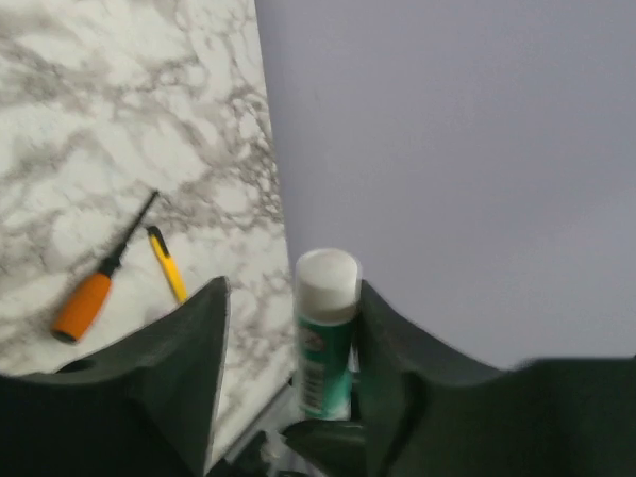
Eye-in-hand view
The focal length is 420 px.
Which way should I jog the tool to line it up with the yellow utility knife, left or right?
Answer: left
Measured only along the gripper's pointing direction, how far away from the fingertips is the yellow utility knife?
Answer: 211 mm
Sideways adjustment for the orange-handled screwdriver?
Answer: left: 191 mm
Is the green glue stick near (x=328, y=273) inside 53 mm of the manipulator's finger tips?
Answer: yes
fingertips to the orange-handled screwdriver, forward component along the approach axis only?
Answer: 98 mm
